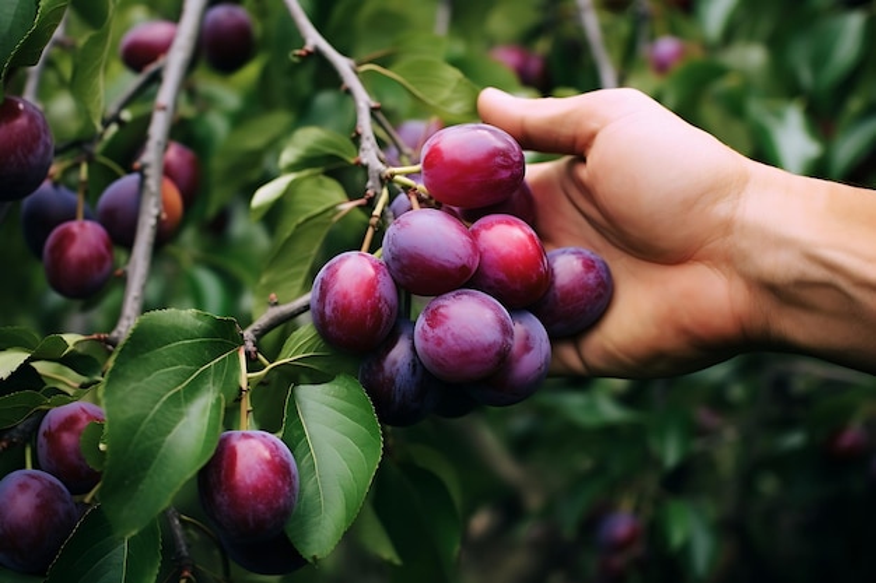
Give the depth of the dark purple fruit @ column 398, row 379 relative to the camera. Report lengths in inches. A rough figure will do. 20in
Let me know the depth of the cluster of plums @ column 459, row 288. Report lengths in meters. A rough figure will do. 0.52m
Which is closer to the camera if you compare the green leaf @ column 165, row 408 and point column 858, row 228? The green leaf @ column 165, row 408
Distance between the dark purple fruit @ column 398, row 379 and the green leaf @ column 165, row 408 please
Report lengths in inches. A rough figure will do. 4in
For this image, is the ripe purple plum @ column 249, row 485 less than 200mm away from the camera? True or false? False
